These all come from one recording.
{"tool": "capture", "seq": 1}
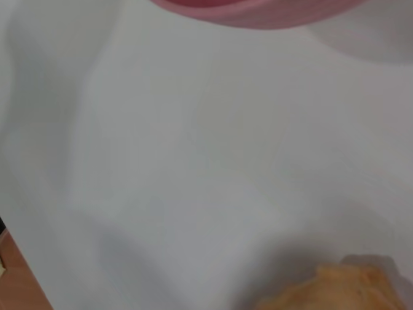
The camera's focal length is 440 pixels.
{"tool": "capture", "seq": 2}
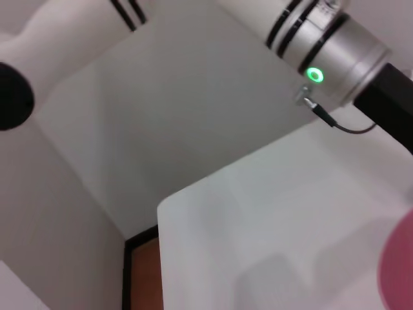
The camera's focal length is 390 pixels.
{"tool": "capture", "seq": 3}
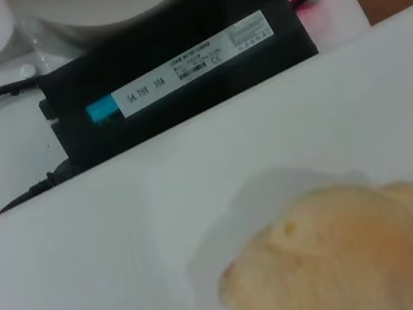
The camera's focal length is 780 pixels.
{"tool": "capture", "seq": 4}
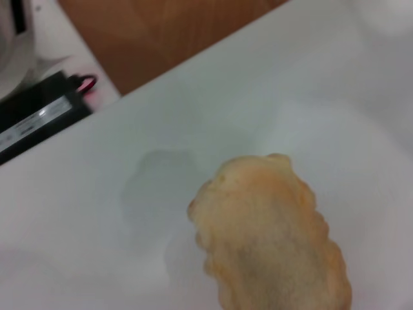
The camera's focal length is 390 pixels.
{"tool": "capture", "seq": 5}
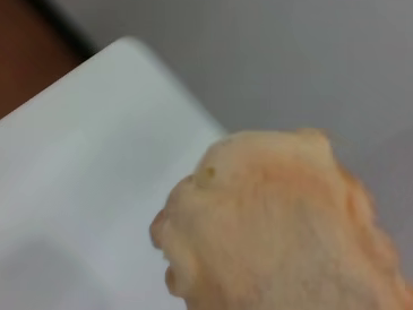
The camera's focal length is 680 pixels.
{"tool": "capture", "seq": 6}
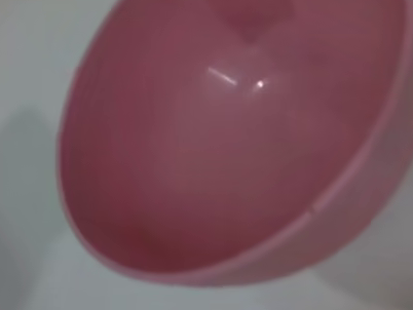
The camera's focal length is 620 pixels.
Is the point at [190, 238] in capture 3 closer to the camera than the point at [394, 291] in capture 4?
Yes
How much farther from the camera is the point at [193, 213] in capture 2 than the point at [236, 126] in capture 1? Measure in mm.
430
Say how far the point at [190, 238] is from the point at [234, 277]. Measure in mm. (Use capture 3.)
27
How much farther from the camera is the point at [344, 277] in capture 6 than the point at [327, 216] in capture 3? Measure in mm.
139
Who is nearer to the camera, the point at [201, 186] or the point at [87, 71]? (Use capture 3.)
point at [201, 186]
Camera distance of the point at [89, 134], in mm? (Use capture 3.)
661
